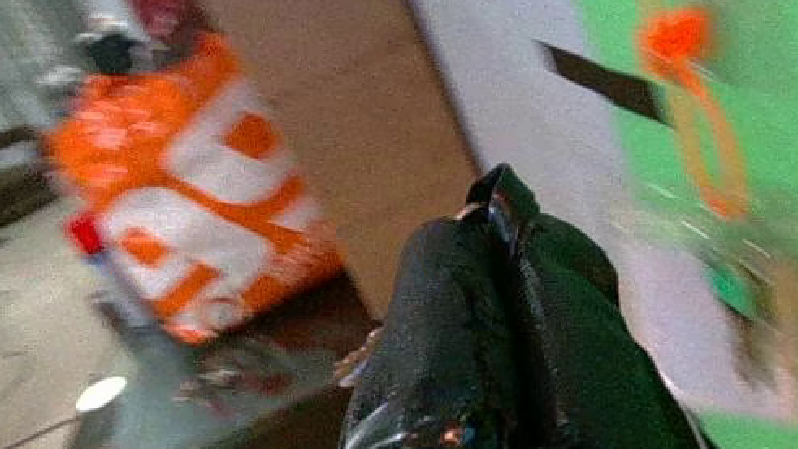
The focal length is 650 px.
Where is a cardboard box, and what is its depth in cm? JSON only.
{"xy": [307, 0], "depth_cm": 57.6}
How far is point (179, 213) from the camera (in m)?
0.761
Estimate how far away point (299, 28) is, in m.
0.582
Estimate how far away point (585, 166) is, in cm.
35.3
